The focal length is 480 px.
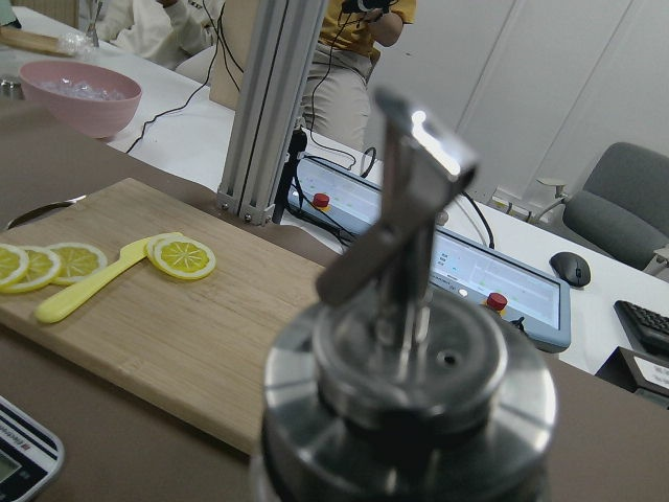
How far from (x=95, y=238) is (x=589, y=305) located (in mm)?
846

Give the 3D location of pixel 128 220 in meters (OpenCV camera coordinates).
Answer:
(-0.217, -0.031, 0.505)

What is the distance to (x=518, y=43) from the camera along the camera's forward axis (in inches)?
82.00

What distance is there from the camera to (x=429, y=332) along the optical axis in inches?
5.66

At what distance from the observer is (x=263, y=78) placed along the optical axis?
516 millimetres

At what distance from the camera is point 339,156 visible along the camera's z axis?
1.182 metres

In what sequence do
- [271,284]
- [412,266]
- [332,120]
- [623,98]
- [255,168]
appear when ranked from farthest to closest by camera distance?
1. [623,98]
2. [332,120]
3. [255,168]
4. [271,284]
5. [412,266]

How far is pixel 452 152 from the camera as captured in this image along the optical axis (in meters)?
0.112

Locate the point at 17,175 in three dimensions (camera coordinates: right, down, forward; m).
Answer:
(-0.357, -0.083, 0.540)

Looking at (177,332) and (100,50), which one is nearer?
(177,332)

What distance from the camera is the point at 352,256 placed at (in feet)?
0.411

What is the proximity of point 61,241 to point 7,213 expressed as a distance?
83 millimetres

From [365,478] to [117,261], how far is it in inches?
14.90

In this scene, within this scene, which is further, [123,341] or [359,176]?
[359,176]

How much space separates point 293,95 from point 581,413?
17.43 inches

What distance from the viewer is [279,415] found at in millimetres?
136

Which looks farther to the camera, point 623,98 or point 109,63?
point 623,98

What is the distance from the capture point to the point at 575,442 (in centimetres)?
44.9

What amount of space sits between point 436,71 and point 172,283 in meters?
2.080

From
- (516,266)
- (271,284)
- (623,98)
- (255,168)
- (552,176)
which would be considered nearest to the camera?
(271,284)

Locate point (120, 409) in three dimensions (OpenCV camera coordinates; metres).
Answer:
(-0.153, 0.113, 0.343)

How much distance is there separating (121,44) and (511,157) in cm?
179.0

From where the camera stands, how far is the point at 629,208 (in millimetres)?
1979
